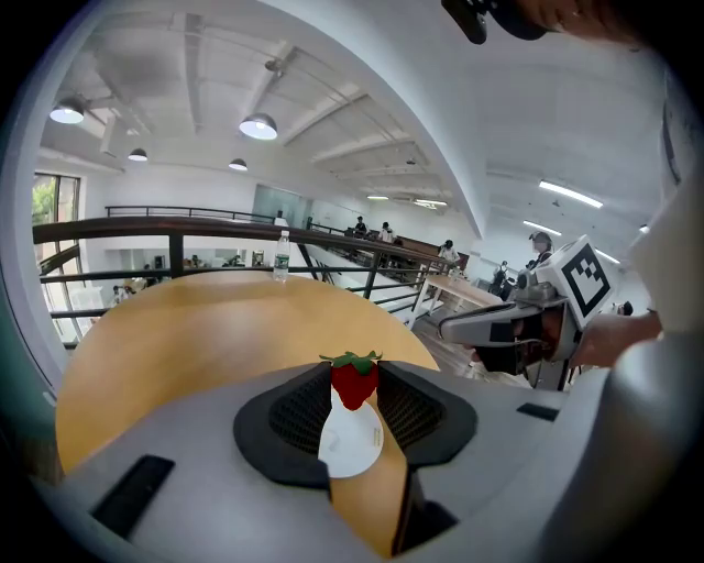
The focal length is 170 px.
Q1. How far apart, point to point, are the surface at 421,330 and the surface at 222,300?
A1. 2.25 metres

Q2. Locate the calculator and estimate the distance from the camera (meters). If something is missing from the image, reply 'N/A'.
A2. N/A

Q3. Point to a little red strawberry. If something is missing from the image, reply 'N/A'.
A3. 353,381

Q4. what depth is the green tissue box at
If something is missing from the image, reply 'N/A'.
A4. N/A

